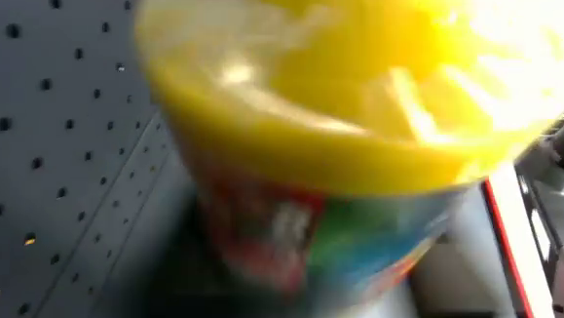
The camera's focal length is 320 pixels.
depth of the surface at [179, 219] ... 255 mm
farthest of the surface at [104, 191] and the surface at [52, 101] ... the surface at [104, 191]
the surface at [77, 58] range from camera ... 158 mm
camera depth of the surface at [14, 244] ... 140 mm
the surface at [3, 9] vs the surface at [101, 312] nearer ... the surface at [3, 9]
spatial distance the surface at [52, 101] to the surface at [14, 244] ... 66 mm
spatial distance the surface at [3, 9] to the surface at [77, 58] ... 41 mm
